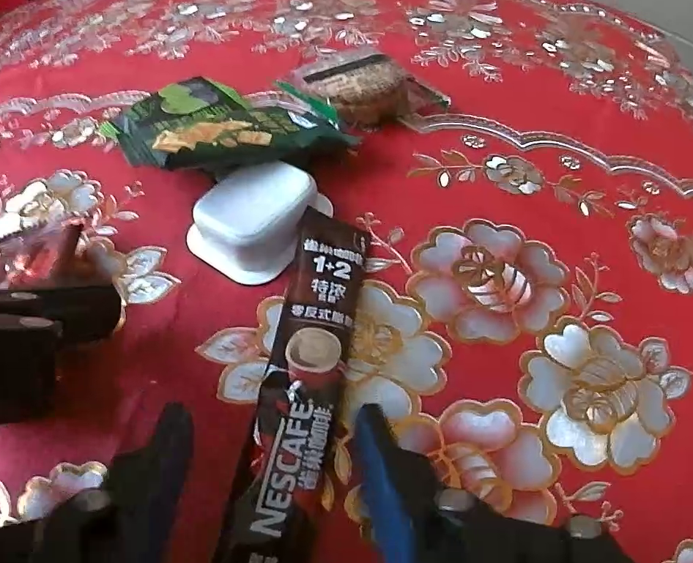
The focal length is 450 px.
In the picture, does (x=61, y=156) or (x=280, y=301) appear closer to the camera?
(x=280, y=301)

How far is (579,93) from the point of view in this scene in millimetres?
244

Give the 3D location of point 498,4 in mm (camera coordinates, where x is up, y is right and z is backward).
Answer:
(243, 145, -331)

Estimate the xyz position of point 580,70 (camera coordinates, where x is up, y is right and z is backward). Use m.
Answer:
(0.147, 0.171, -0.264)

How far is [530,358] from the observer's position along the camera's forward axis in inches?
5.62

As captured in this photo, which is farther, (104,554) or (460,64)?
(460,64)

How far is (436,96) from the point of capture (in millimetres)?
213

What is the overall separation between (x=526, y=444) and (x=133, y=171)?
7.85 inches

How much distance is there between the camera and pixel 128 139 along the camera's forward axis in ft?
0.56

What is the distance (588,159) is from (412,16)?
0.598 ft

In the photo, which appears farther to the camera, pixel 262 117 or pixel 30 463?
pixel 262 117

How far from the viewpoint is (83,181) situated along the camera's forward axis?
19.1cm

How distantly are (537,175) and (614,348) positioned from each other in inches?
3.50

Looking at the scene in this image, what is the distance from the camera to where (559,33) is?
0.997 ft

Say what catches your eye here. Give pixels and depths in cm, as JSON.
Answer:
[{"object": "long brown Nescafe coffee stick", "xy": [300, 440], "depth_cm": 11.6}]

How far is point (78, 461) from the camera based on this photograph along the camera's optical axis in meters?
0.12

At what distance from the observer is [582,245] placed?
17.1 centimetres

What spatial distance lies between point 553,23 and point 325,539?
0.40 meters
